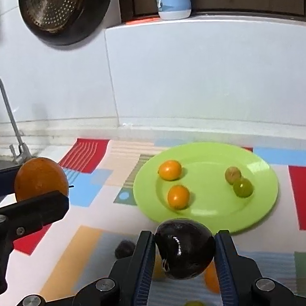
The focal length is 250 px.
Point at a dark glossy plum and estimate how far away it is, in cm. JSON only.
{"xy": [185, 253], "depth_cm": 10.8}
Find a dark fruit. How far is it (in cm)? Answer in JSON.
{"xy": [125, 249], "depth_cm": 27.7}
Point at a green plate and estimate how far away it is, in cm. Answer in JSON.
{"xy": [262, 184], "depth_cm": 36.8}
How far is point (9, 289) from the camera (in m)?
0.24
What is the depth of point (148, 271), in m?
0.10
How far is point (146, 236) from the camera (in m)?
0.11
